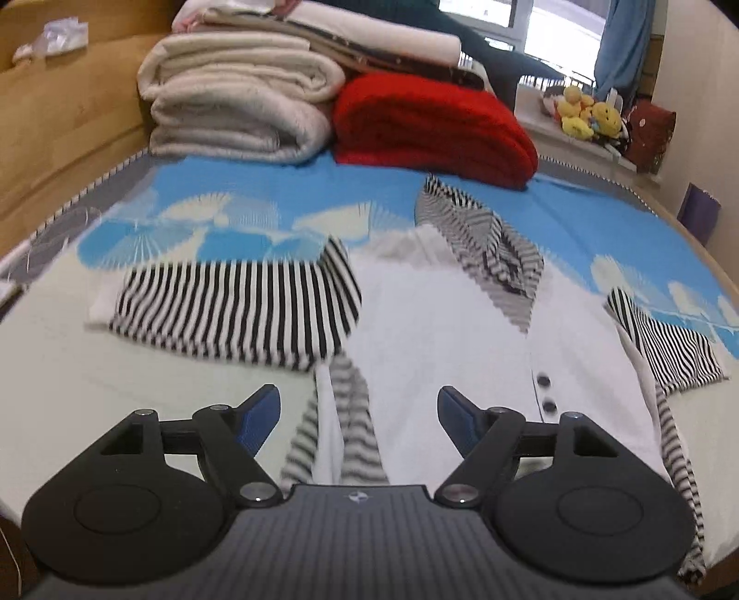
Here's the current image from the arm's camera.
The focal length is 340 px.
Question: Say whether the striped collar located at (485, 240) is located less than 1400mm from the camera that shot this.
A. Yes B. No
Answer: A.

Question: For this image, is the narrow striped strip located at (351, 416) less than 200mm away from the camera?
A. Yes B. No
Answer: B.

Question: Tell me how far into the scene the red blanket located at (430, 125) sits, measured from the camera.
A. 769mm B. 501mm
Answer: A.

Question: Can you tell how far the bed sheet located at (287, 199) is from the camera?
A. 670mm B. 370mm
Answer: A.

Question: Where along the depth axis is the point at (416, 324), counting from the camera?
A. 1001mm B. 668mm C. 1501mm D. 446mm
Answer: D.

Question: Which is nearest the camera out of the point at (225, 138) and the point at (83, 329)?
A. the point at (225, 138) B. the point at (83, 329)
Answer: B.

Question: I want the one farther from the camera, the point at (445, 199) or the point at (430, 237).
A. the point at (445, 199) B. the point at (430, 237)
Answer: A.

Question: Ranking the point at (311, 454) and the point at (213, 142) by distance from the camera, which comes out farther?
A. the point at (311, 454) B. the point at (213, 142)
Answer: B.

